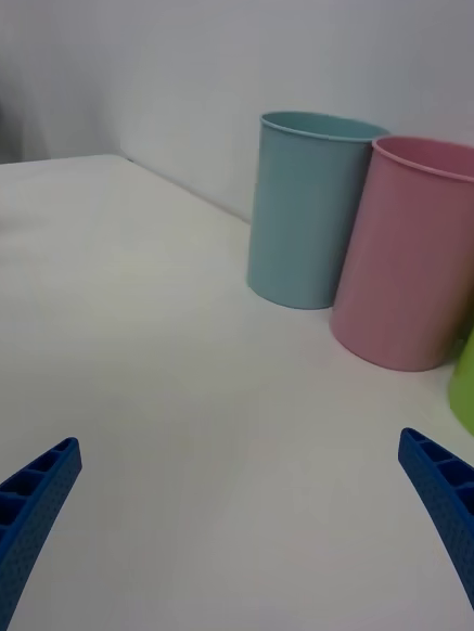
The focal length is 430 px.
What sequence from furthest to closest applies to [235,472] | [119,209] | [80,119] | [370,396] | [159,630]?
[80,119]
[119,209]
[370,396]
[235,472]
[159,630]

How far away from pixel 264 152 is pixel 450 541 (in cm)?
48.7

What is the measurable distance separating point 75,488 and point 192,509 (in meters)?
0.09

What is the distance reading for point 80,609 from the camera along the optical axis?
0.858ft

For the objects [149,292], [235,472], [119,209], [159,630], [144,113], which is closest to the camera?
[159,630]

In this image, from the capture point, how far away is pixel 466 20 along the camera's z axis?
0.46 metres

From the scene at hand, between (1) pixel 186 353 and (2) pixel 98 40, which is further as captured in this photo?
(2) pixel 98 40

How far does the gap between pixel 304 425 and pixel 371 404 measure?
84 mm

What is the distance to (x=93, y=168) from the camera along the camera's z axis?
1.03m

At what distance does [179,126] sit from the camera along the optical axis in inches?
35.37

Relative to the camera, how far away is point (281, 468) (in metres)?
0.37

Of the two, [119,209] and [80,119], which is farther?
[80,119]

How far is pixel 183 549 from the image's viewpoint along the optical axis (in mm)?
300

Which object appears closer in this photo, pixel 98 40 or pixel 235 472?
pixel 235 472

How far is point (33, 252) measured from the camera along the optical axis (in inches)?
25.52

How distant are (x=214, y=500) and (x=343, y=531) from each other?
103 mm

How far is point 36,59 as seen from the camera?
1323mm

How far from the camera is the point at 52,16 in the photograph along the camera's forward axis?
3.811 ft

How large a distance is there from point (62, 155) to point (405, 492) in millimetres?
1445

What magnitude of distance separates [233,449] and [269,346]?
162mm

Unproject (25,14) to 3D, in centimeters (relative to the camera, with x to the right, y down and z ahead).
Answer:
(-63.2, -90.0, 128.3)

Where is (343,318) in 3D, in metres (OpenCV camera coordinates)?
(0.129, 0.004, 0.519)

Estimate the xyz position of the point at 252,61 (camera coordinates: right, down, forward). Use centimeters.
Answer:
(2.5, -41.7, 70.3)
